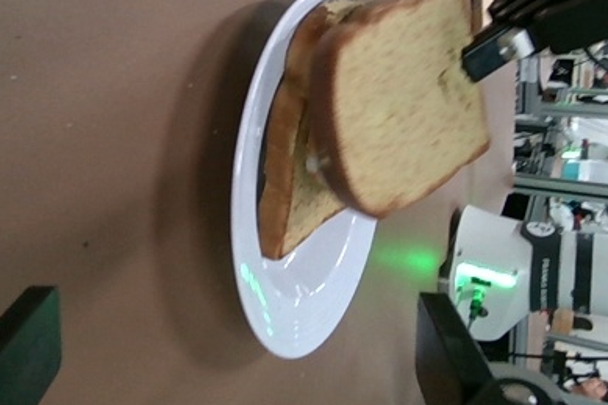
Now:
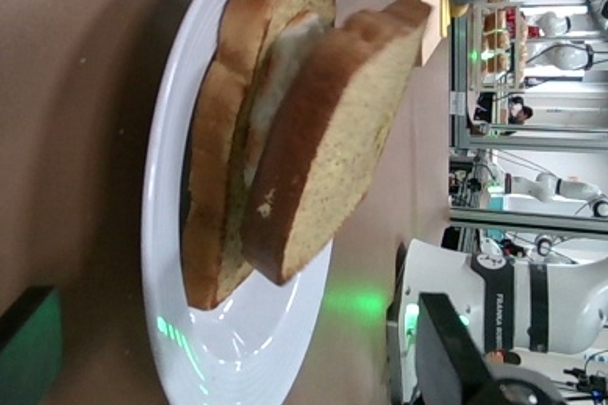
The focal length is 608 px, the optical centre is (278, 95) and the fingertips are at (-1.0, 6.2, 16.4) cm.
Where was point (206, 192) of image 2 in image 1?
[277, 175]
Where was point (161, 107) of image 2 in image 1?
[246, 114]
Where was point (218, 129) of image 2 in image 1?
[285, 131]
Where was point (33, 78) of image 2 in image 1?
[160, 101]
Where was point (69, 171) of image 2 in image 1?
[182, 161]
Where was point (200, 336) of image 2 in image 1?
[270, 279]
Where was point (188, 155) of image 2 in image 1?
[264, 148]
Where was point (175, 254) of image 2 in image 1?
[253, 219]
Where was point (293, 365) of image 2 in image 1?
[342, 303]
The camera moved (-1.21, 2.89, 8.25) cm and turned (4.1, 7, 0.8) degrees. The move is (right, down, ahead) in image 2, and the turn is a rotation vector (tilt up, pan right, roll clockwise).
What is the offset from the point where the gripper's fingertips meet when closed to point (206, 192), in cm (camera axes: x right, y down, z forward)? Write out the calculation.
In image 1: (277, 175)
Lens distortion: small
With the camera's turn undone = (277, 175) rotated by (-4.1, -7, -0.8) degrees = (203, 221)
Shift in y = 221 - 192 = 29 px
Pixels from centre = 221 - 95 = 126 px
Depth = (focal length · move down - pixels from centre · move ahead) / shift = (608 · 2.89 - 126 · 8.25) / 29 = (1757.12 - 1039.5) / 29 = 717.62 / 29 = 24.7 cm
Right of the camera = (x - centre x) · depth / focal length = (206 - 278) · 24.7 / 608 = -2.9 cm
Down from the camera = (y - centre y) · depth / focal length = (192 - 95) · 24.7 / 608 = 3.9 cm
Offset = (right, down, depth) - fingertips = (-2.9, 3.9, 24.7) - (-1.0, 6.2, 16.4) = (-1.9, -2.3, 8.3) cm
Between the fingers? no
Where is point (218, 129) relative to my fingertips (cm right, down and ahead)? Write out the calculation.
In image 1: (285, 131)
Lens distortion: small
With the camera's turn undone = (285, 131) rotated by (-4.1, -7, -0.8) degrees = (211, 176)
Shift in y = 176 - 129 = 47 px
Pixels from centre = 176 - 95 = 81 px
Depth = (focal length · move down - pixels from centre · move ahead) / shift = (608 · 2.89 - 81 · 8.25) / 47 = (1757.12 - 668.25) / 47 = 1088.87 / 47 = 23.2 cm
Right of the camera = (x - centre x) · depth / focal length = (218 - 278) · 23.2 / 608 = -2.3 cm
Down from the camera = (y - centre y) · depth / focal length = (129 - 95) · 23.2 / 608 = 1.3 cm
Offset = (right, down, depth) - fingertips = (-2.3, 1.3, 23.2) - (-1.0, 6.2, 16.4) = (-1.3, -4.9, 6.8) cm
Between the fingers? no
